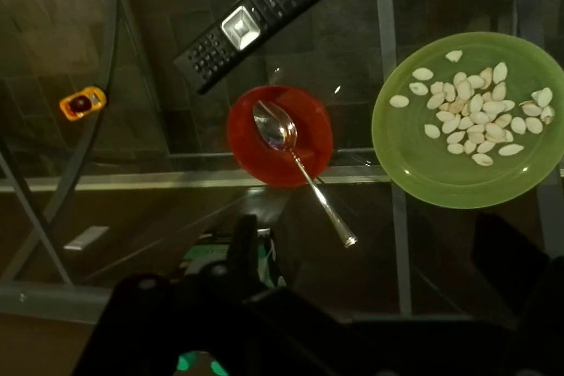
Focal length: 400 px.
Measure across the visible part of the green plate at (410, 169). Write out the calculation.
True span ≈ 18.2 cm
Opposite edges: (473, 32), (473, 208)
Apparent span = 208 - 32 = 176 px
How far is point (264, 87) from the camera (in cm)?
46.1
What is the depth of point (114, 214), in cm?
139.7
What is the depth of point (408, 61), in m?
0.395
